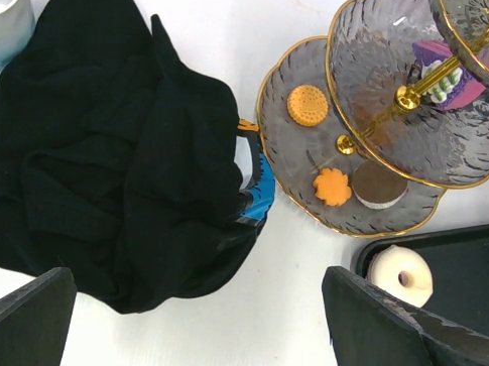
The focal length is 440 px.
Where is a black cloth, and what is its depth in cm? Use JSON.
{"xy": [113, 150], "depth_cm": 39.0}
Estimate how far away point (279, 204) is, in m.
0.47
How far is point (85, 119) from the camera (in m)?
0.41
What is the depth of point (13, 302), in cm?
10.7
